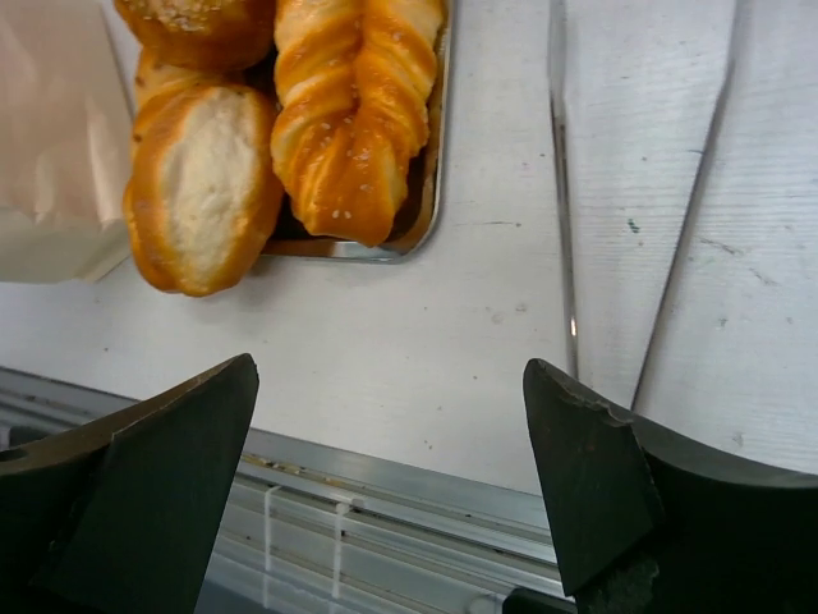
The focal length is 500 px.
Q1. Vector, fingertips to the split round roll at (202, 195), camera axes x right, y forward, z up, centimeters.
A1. (-12.0, 15.5, 8.9)

